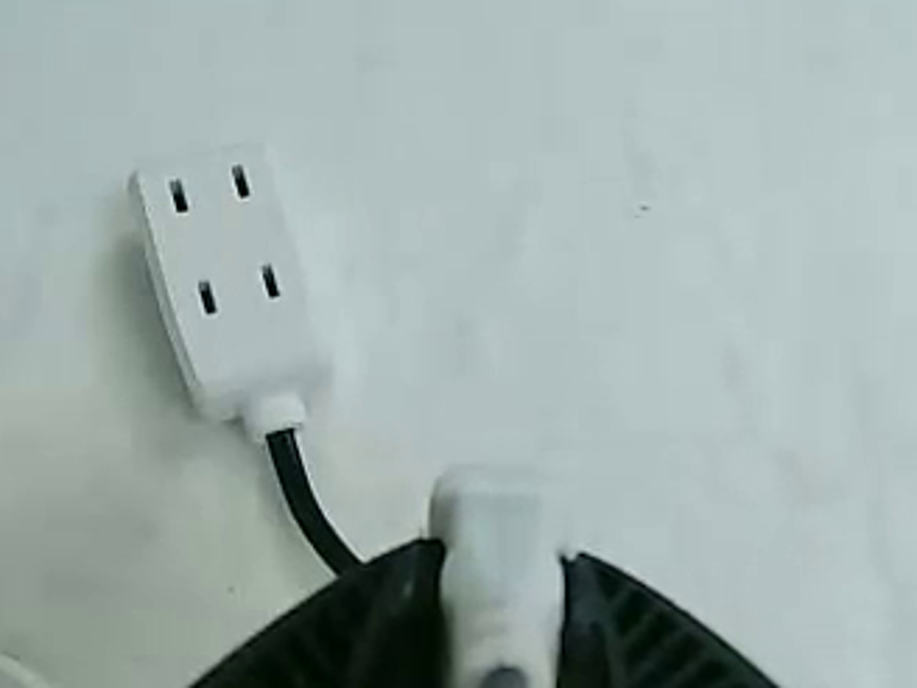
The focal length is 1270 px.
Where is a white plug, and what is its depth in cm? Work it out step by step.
Location: (487, 527)
Edge pixels: (443, 606), (560, 593)
Size in the image = √((560 - 443)² + (606 - 593)²) = 118 px
Physical size ≈ 1.2 cm
Depth = focal length × physical size / size in the image = 1270 × 1.2 / 118 = 12.9 cm
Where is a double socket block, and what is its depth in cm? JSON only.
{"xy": [225, 286], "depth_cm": 23.8}
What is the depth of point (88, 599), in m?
0.236
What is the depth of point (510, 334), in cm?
26.0
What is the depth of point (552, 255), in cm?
26.7
